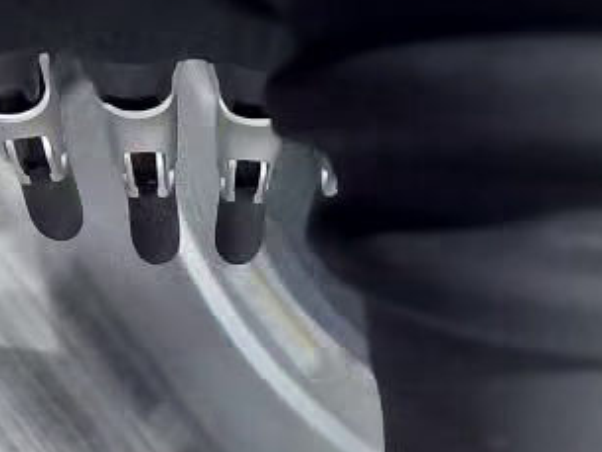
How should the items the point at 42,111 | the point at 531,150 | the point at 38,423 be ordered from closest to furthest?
the point at 531,150 → the point at 42,111 → the point at 38,423

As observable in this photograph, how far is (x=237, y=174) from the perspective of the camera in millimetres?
172

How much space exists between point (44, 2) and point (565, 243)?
59 mm

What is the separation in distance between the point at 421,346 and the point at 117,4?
0.050m

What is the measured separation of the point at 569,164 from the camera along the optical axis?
0.057 m

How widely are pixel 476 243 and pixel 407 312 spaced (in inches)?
0.44

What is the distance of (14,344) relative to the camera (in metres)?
0.564

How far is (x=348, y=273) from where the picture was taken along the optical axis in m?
0.069

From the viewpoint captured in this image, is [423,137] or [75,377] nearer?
[423,137]

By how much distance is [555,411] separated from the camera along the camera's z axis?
6.7 centimetres

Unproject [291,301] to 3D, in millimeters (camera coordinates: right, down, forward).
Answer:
(-7, 51, 397)

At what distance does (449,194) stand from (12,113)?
97mm

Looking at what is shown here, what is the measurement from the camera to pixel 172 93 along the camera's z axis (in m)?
0.144

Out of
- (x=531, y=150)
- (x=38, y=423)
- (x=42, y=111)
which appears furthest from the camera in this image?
(x=38, y=423)

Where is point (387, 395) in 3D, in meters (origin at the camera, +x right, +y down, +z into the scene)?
(0.012, 0.024, 0.083)

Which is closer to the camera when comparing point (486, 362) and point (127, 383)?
point (486, 362)

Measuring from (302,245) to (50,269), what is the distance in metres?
0.354

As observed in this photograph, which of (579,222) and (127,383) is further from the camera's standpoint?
(127,383)

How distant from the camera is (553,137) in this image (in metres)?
0.056

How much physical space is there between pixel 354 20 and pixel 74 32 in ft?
0.108

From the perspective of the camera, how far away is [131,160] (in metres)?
0.152

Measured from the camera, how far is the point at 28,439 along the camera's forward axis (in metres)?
0.532

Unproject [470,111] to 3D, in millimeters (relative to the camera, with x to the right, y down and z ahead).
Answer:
(15, -10, 57)
